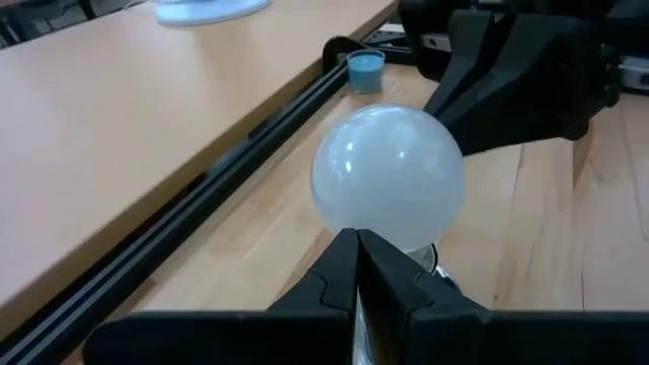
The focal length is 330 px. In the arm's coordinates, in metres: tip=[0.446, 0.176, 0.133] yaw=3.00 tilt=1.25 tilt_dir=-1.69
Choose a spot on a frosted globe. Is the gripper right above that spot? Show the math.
Frosted globe: pixel (390, 175)
Spot straight below the gripper: below the image
Error right in the image: about 0.013 m
Error up in the image: about 0.018 m
Image right, in the arm's axes = (cos(yaw), sin(yaw)) = (cos(3.00), sin(3.00)) = (-0.990, 0.141)
Image up, in the arm's axes = (-sin(yaw), cos(yaw)) = (-0.141, -0.990)
Move = error right * image right + error up * image up = 0.013 * (-0.990, 0.141) + 0.018 * (-0.141, -0.990) = (-0.015, -0.016) m
Target = tip + move = (0.446, 0.176) + (-0.015, -0.016) = (0.431, 0.160) m
Distance to move = sqrt((-0.015)^2 + (-0.016)^2) = 0.022 m
Lined up (within 0.02 m)? 0.022 >= 0.02, so no
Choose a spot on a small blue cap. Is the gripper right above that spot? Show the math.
Small blue cap: pixel (365, 69)
Spot straight below the gripper: below the image
Error right in the image: about 0.036 m
Error up in the image: about 0.364 m
Image right, in the arm's axes = (cos(yaw), sin(yaw)) = (cos(3.00), sin(3.00)) = (-0.990, 0.141)
Image up, in the arm's axes = (-sin(yaw), cos(yaw)) = (-0.141, -0.990)
Move = error right * image right + error up * image up = 0.036 * (-0.990, 0.141) + 0.364 * (-0.141, -0.990) = (-0.087, -0.355) m
Target = tip + move = (0.446, 0.176) + (-0.087, -0.355) = (0.359, -0.179) m
Distance to move = sqrt((-0.087)^2 + (-0.355)^2) = 0.366 m
Lined up (within 0.02 m)? 0.366 >= 0.02, so no
